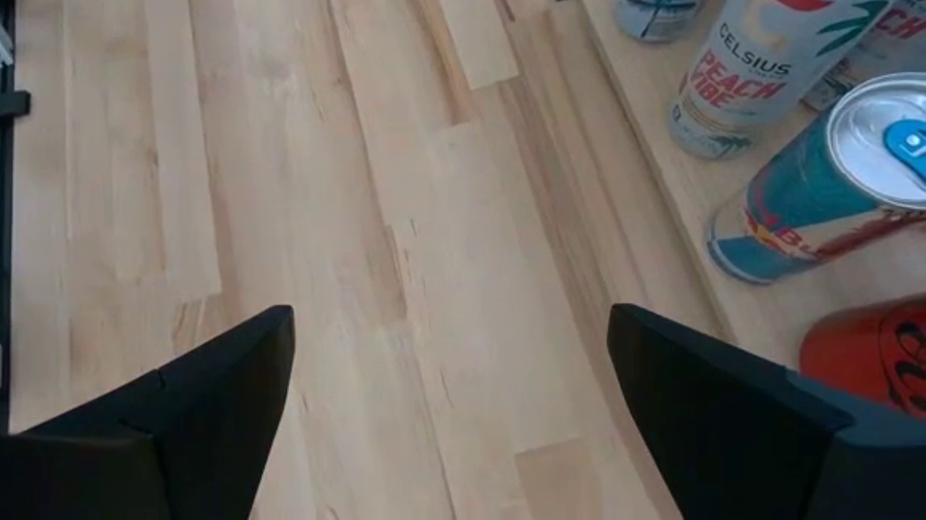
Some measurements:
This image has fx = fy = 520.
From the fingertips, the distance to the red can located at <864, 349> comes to 0.22 m.
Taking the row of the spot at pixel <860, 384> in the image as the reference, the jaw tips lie above it.
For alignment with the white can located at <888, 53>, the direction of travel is right.
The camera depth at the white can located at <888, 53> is 0.26 m.
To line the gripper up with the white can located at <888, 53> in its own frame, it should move 0.23 m to the right and 0.05 m up.
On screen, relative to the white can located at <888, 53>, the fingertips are lower.
